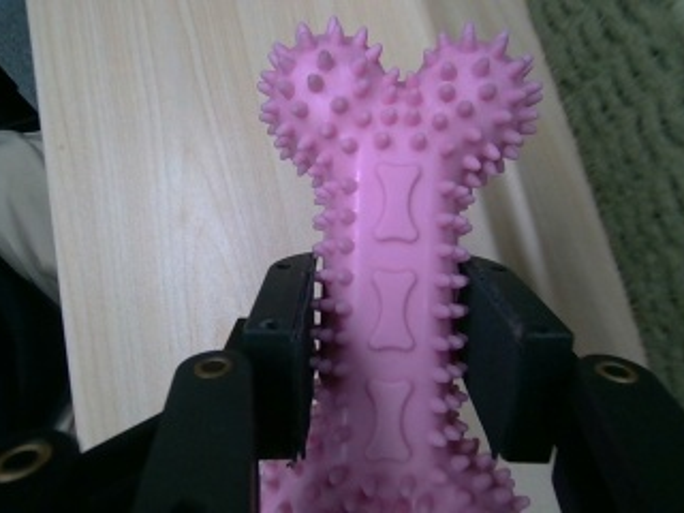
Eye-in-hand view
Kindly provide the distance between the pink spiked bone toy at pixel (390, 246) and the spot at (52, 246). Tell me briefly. Close to 305 mm.
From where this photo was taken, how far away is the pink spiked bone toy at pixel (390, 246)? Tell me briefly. 78 mm from the camera.
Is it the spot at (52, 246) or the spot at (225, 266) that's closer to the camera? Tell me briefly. The spot at (225, 266).
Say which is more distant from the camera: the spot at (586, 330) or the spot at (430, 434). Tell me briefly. It would be the spot at (586, 330).
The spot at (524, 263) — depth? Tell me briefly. The spot at (524, 263) sits about 189 mm away.
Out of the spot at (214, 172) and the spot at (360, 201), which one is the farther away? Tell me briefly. Looks like the spot at (214, 172).
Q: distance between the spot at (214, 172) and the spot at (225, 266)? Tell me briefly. Straight line: 44 mm.
